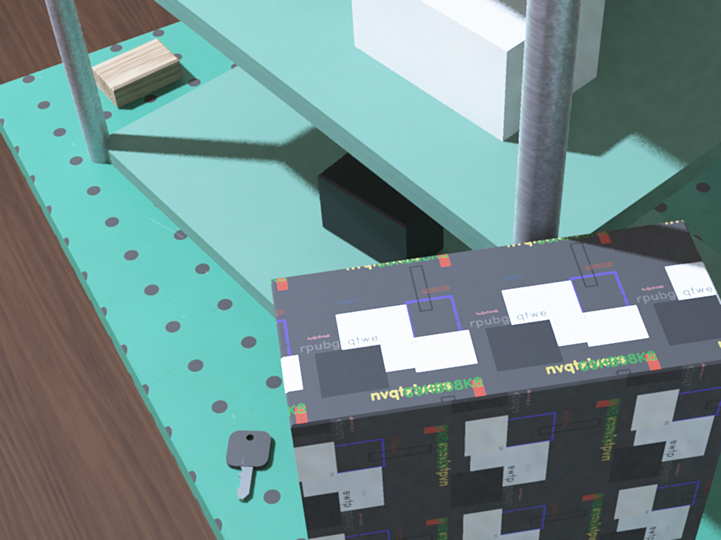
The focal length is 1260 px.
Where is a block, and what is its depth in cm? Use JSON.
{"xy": [137, 72], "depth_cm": 82.9}
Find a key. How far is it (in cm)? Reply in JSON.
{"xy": [248, 456], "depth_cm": 63.8}
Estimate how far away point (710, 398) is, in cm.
40.5
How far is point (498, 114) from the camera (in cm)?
50.0
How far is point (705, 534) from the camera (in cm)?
59.9
